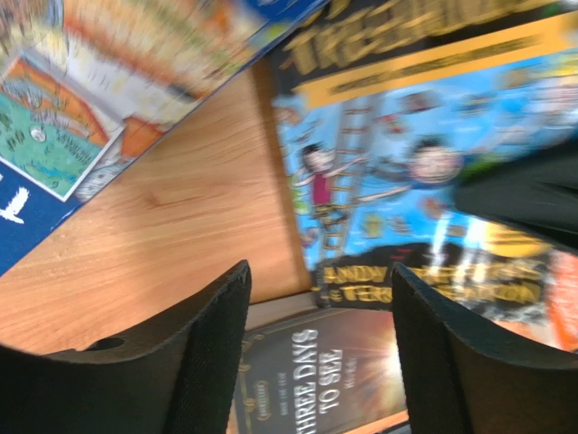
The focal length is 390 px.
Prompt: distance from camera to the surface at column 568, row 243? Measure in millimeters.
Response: 151 millimeters.

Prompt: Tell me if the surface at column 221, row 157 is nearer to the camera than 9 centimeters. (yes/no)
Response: No.

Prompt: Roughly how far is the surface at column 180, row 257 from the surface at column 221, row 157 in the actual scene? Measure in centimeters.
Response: 5.8 centimeters.

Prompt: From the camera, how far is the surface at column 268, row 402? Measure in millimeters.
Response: 263 millimeters.

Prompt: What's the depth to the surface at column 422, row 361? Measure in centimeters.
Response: 9.9 centimeters.

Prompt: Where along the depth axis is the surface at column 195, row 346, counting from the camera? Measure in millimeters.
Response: 86 millimeters.

